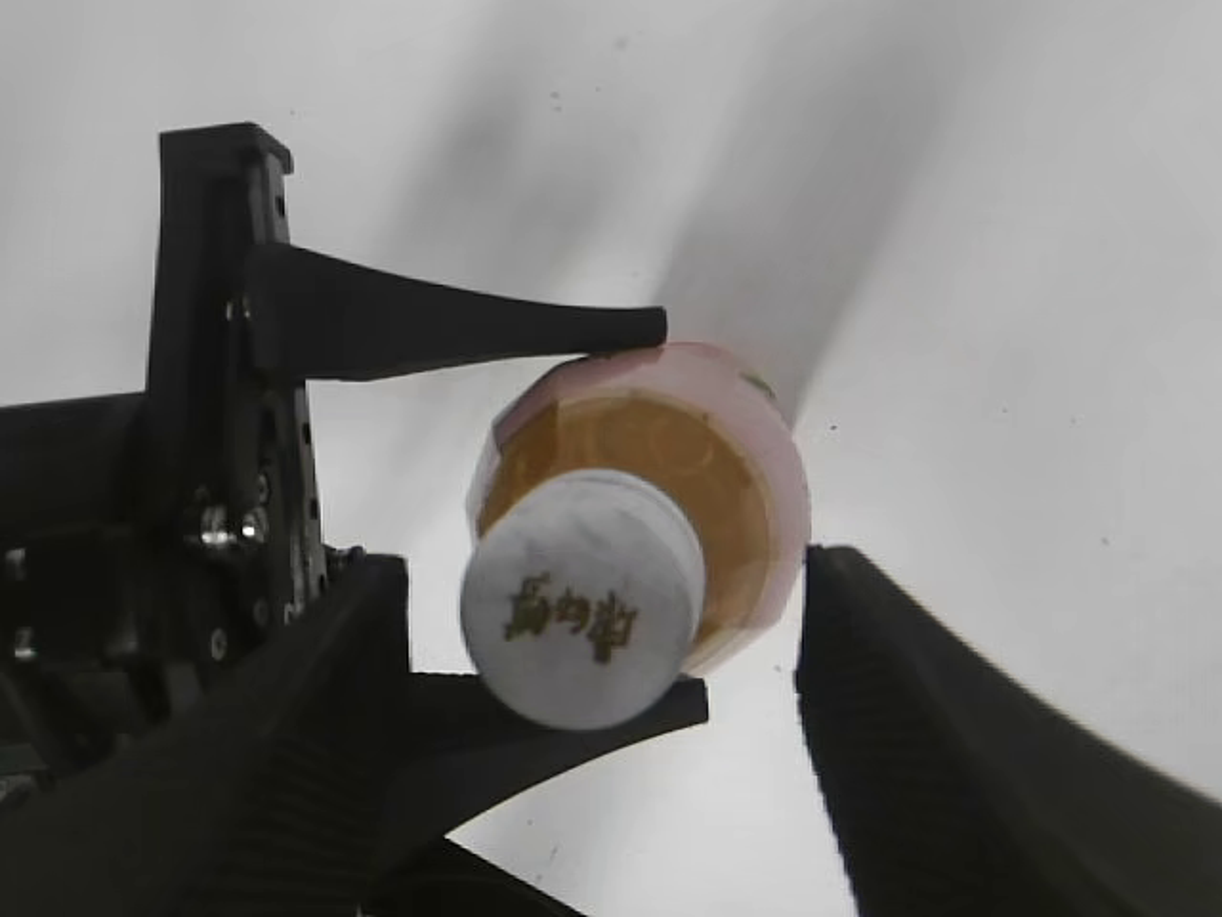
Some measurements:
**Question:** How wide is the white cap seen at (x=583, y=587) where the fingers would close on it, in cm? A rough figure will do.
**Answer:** 3 cm

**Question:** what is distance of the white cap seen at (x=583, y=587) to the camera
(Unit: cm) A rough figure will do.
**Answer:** 12 cm

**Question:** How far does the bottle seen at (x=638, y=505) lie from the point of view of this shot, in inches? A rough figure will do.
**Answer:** 5 in

